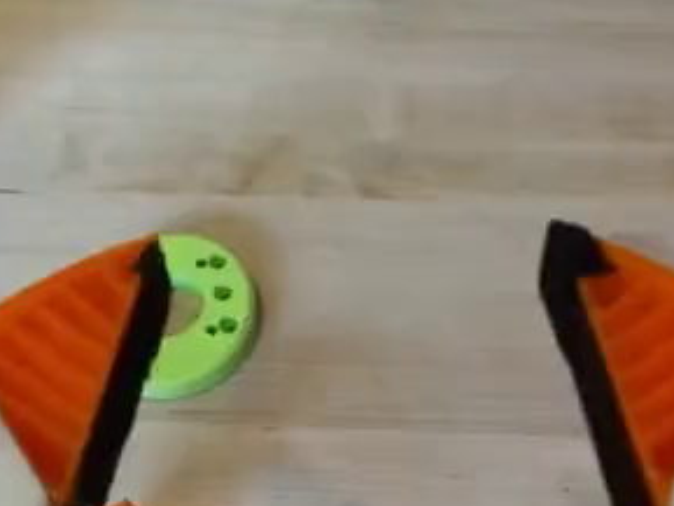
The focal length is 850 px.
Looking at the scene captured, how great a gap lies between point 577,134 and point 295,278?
19.4 centimetres

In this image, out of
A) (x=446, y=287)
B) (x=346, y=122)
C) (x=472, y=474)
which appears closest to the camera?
(x=472, y=474)

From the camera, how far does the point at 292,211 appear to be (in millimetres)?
497

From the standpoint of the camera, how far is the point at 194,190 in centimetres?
50.7

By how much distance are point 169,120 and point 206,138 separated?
0.030 m

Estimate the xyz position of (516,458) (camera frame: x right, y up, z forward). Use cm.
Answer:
(8.7, -9.9, 41.9)

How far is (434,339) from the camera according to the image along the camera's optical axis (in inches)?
17.79

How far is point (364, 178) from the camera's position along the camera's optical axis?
50.6 cm

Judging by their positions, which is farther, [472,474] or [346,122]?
[346,122]

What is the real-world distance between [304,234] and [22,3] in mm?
285

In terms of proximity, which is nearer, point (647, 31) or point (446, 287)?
point (446, 287)

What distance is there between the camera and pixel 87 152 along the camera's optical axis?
0.524 metres

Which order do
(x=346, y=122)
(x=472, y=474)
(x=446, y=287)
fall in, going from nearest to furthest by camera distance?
1. (x=472, y=474)
2. (x=446, y=287)
3. (x=346, y=122)

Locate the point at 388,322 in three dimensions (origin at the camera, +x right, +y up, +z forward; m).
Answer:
(0.027, -0.037, 0.458)

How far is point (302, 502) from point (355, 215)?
0.536ft

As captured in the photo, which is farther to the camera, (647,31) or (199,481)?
(647,31)

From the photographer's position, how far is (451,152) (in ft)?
1.682

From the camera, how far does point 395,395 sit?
0.438m

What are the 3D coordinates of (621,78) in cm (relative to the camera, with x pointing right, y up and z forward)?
(18.1, 11.1, 53.7)

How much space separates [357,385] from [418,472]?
0.172 feet

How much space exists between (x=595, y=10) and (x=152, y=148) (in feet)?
1.010

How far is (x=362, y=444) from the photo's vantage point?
1.395ft

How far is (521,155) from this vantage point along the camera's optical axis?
50.9 cm
